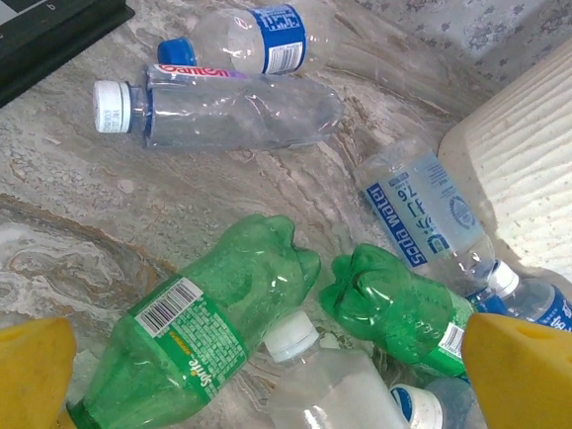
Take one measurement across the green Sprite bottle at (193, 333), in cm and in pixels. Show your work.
Real size ≈ 5.7 cm
Endpoints: (152, 291), (233, 373)
Size in the image = √((233 − 152)² + (373 − 291)²) = 115 px
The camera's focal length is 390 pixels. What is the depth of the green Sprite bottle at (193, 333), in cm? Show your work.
Depth = focal length × real size ÷ size in the image = 390 × 5.7 ÷ 115 = 19.3 cm
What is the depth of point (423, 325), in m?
0.246
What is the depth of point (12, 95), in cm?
24.4
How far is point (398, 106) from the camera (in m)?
0.430
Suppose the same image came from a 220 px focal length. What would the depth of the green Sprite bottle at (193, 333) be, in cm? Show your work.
Depth = focal length × real size ÷ size in the image = 220 × 5.7 ÷ 115 = 10.9 cm
